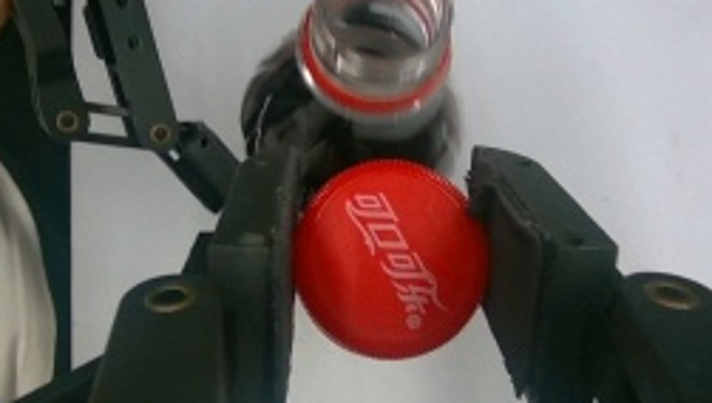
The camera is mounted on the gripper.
(1) How much extra distance from the camera does the spot at (469, 341) have compared with the red label at (375, 106)? Tell me briefly.
Solution: 180 millimetres.
(2) Checking: how far is the spot at (421, 100) from my camera right now? Tell me briefly.
Solution: It's 125 millimetres away.
(3) Which has more distance from the camera: the spot at (574, 370) or the spot at (611, 117)? Tell me briefly.
Solution: The spot at (611, 117) is the more distant one.
(4) Distance of the spot at (330, 307) from the lens? Tell me briefly.
Solution: Estimated at 89 millimetres.
(5) Give the 3D distance separating the spot at (109, 52) and the red label at (375, 106). Tell me briefly.
Solution: roughly 69 millimetres
(6) What's the camera depth reading for the spot at (109, 52)? Tell me briefly.
Solution: It's 143 millimetres away.
(7) Please tell me the depth of the spot at (324, 32) as seen from the camera. Tell me briefly.
Solution: 119 millimetres.
(8) Tell me how far it is between the spot at (324, 32) and the spot at (421, 100). Tell me briefly.
Solution: 24 millimetres
